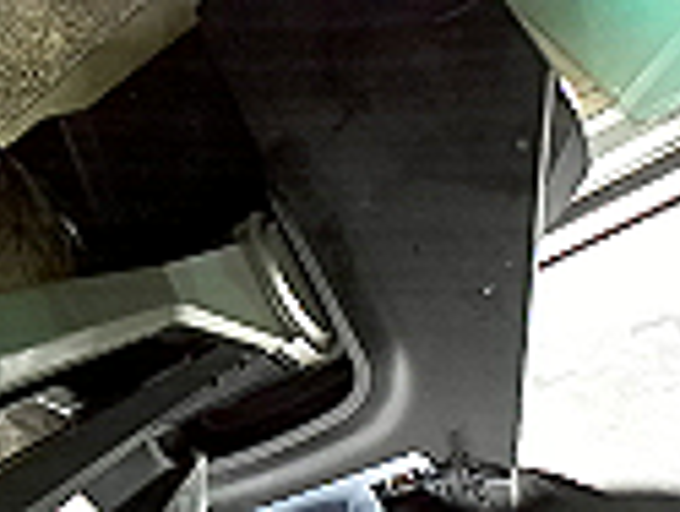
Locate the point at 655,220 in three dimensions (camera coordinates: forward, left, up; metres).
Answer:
(0.647, -0.386, 0.044)

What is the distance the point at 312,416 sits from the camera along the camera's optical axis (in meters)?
0.386

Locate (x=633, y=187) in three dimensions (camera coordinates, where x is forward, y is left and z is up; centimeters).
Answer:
(64.8, -36.2, 8.5)

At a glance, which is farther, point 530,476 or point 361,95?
point 361,95

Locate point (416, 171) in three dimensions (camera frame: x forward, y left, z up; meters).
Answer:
(0.402, -0.060, 0.068)

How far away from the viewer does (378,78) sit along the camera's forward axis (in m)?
0.415

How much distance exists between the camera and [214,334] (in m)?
0.290

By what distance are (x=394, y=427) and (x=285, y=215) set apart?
0.610 feet

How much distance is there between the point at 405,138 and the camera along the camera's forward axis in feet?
1.334

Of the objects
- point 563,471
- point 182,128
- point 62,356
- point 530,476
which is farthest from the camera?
point 563,471

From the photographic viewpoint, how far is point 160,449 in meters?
0.424

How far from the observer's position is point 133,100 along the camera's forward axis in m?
0.525

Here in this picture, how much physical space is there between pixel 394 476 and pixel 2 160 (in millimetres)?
393

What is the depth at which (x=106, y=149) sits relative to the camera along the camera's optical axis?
1.725ft

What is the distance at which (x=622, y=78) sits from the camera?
1.791ft

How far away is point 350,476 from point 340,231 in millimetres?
197

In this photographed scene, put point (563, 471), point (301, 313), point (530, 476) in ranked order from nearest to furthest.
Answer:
point (530, 476)
point (301, 313)
point (563, 471)

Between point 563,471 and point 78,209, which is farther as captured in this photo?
point 563,471

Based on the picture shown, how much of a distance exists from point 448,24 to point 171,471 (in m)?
0.399

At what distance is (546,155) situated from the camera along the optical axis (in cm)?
38.2

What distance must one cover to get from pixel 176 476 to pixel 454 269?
0.314 metres

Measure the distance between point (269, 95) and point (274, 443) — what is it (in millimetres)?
298
